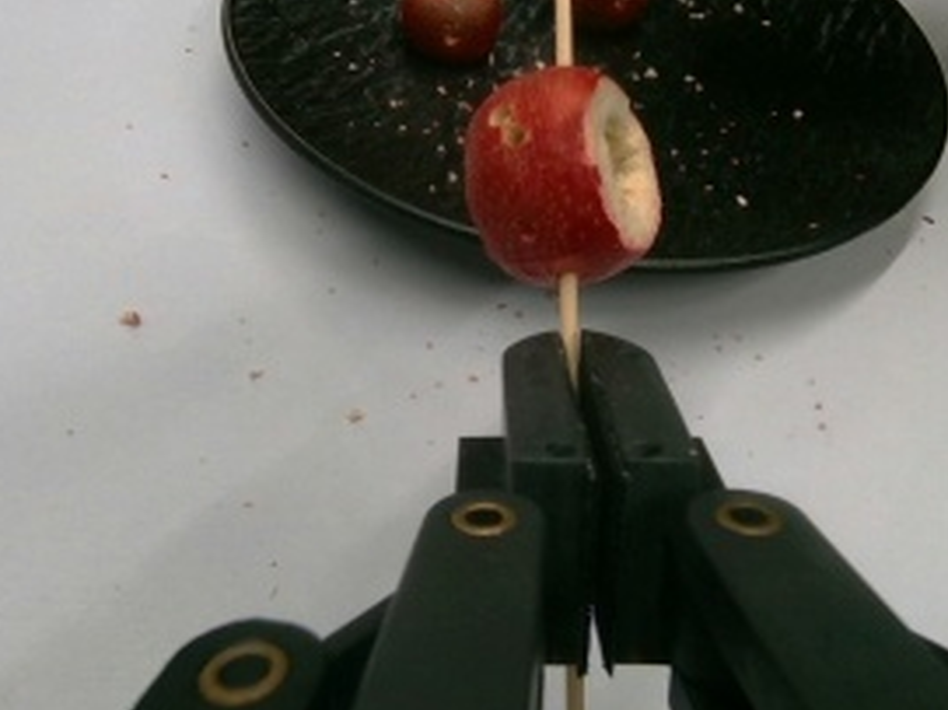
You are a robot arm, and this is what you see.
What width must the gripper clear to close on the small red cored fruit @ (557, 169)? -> ~2 cm
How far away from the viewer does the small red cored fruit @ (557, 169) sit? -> ~8 cm
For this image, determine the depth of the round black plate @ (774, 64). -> ~24 cm
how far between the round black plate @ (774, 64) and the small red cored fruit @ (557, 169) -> ~19 cm
